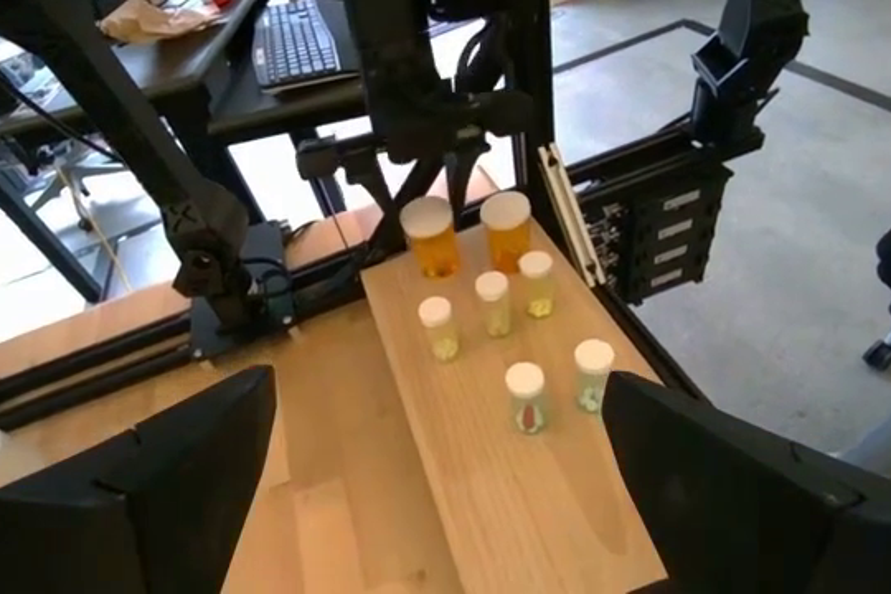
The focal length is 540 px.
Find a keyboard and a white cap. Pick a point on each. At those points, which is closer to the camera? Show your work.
Keyboard: pixel (294, 47), depth: about 97.3 cm
White cap: pixel (507, 207), depth: about 49.5 cm
Compare the depths: 49.5 < 97.3
Closer to the camera: white cap
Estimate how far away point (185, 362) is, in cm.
62.5
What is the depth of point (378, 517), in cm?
44.2
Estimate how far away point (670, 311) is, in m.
1.483
